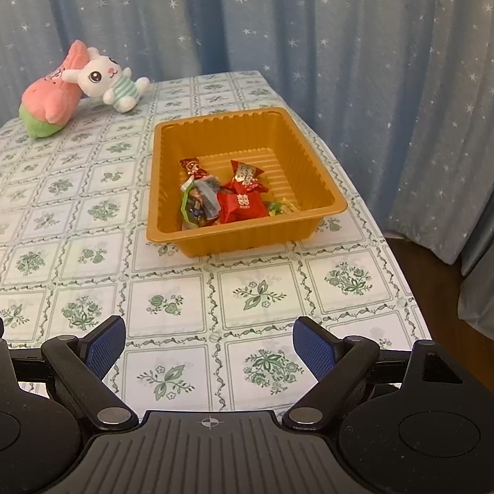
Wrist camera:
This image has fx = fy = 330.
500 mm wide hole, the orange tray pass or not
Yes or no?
Yes.
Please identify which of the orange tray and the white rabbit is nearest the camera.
The orange tray.
